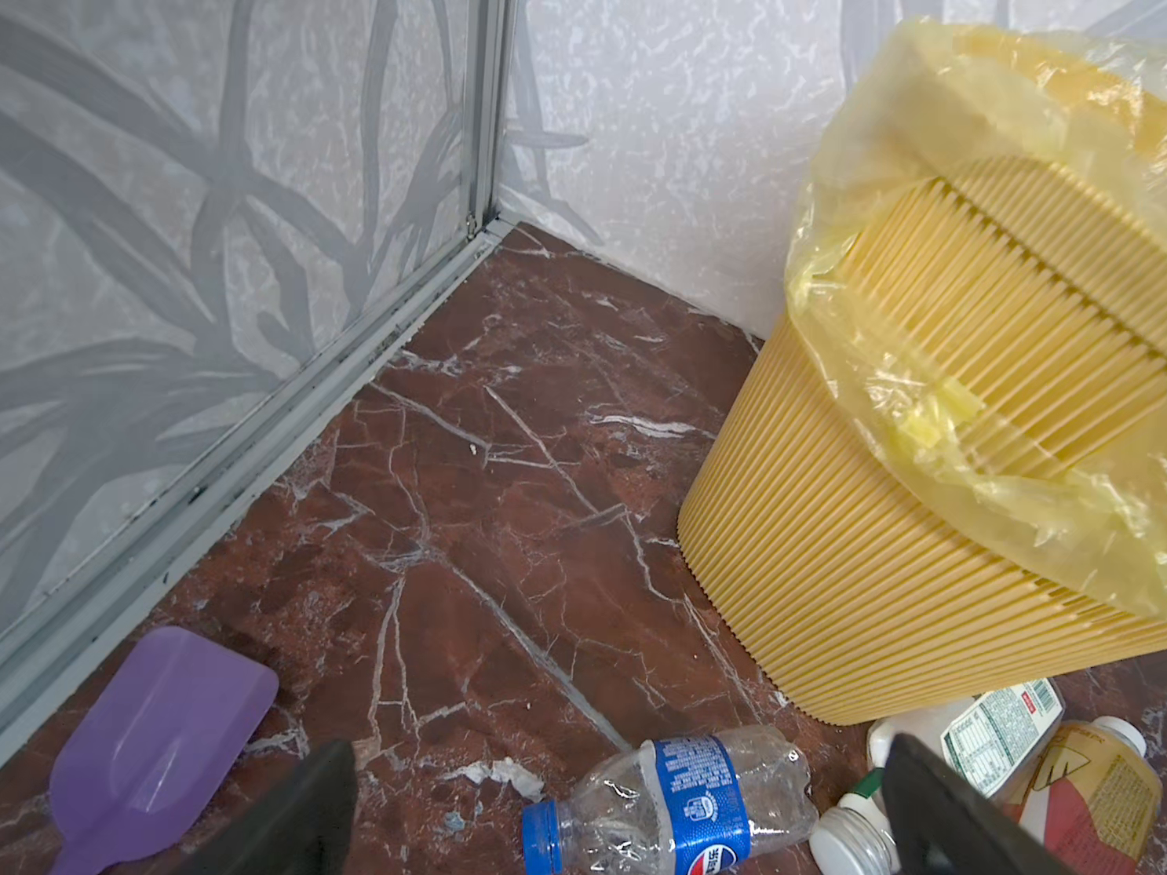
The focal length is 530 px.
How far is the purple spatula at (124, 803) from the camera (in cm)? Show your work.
Real size: about 6.7 cm
Edge pixels: (57, 757), (179, 841)
Apparent size = sqrt((179 - 57)^2 + (841 - 757)^2) = 148 px
Depth = focal length * real size / apparent size = 530 * 6.7 / 148 = 24.0 cm
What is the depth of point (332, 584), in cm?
32.5
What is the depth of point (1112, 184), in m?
0.146
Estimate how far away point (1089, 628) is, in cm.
20.6
